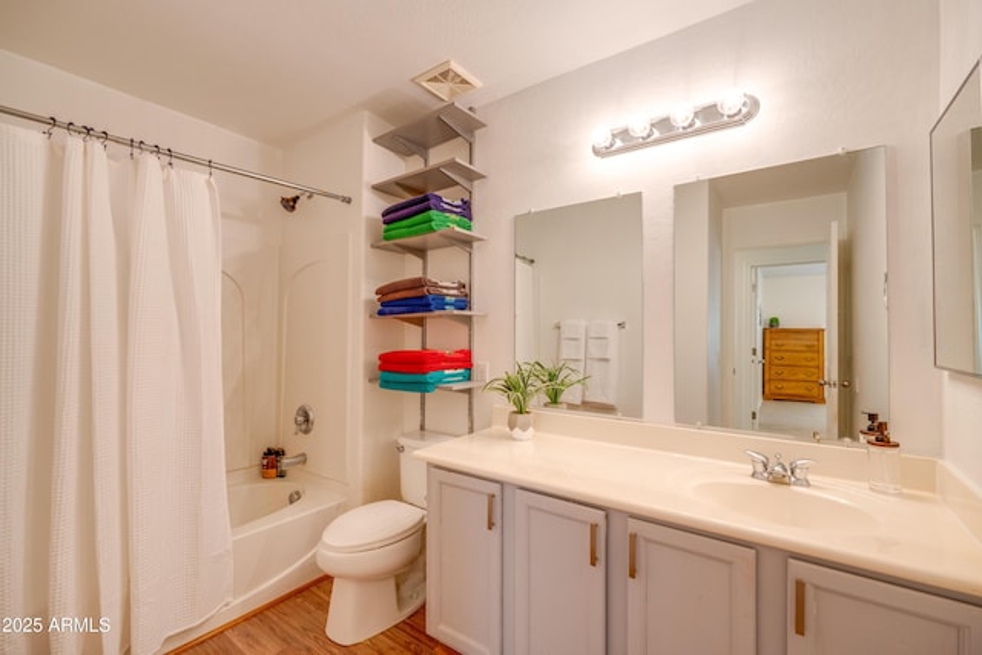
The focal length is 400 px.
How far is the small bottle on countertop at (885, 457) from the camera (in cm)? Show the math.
Edge pixels: (882, 420), (883, 492)
Physical size ≈ 20.9 cm
Apparent size = √((883 - 882)² + (492 - 420)²) = 72 px
Distance = focal length × physical size / apparent size = 400 × 20.9 / 72 = 116.1 cm
